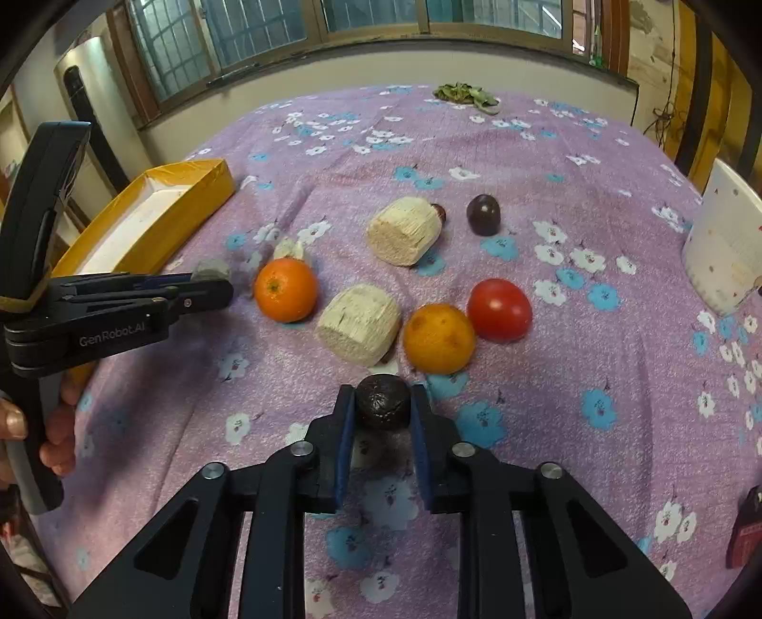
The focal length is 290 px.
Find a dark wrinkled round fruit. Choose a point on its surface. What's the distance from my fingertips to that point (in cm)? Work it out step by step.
Where the fingertips would meet: at (381, 398), depth: about 12.9 cm
Dark wrinkled round fruit: at (382, 396), depth: about 11.3 cm
Forward = object depth - fingertip depth = 11.3 - 12.9 = -1.6 cm
Right of the fingertips: about 0.0 cm
Down from the fingertips: about -0.5 cm
Distance = sqrt(forward^2 + right^2 + down^2) = sqrt((-1.6)^2 + 0.0^2 + (-0.5)^2) = 1.7 cm
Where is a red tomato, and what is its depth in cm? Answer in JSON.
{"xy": [498, 308], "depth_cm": 12.3}
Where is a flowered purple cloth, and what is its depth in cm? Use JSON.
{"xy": [308, 173], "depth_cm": 23.8}
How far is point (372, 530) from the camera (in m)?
0.10
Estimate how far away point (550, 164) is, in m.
0.23
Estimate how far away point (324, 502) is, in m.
0.07
